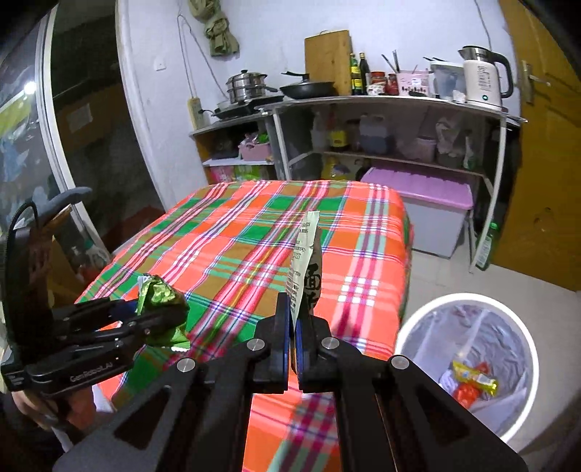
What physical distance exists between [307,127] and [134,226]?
6.796ft

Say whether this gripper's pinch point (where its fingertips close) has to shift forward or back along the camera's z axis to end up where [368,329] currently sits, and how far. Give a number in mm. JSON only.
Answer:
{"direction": "forward", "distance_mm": 82}

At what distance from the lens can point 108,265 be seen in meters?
0.416

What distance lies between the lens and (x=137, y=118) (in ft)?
3.376

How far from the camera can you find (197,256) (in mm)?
373

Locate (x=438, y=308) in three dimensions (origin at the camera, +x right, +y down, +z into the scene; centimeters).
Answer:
(21.5, 9.3, 25.9)

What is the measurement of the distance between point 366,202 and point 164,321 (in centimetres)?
39.6

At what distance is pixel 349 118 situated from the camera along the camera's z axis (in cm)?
106.5

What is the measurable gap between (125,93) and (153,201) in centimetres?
173.5

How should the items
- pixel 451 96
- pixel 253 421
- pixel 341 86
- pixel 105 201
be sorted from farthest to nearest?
1. pixel 105 201
2. pixel 341 86
3. pixel 451 96
4. pixel 253 421

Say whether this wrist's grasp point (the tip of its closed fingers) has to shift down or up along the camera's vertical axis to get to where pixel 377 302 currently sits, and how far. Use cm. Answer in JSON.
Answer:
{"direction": "down", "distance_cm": 3.1}

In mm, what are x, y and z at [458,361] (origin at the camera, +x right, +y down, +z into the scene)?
(319, 220, 286)

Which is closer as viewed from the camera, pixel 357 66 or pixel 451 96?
pixel 451 96

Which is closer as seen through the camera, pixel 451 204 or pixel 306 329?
pixel 306 329

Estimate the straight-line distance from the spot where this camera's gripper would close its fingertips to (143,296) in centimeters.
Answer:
11.7

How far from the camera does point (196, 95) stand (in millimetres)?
1220

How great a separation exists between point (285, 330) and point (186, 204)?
61.1 cm

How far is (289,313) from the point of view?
0.102 metres

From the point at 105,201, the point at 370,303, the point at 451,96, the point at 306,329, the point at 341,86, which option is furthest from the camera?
the point at 105,201

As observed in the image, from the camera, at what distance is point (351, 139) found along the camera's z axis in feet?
3.700

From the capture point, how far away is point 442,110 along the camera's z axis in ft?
2.228

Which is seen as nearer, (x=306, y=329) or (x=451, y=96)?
(x=306, y=329)

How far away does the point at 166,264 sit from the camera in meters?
0.373

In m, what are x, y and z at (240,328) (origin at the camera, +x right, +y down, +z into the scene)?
(-0.057, 0.098, 0.245)

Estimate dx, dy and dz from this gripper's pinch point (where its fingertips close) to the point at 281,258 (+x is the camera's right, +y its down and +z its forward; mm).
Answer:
(-12, -15, 201)

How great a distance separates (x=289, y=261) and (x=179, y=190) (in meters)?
1.407

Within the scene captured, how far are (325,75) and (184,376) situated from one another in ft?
4.563
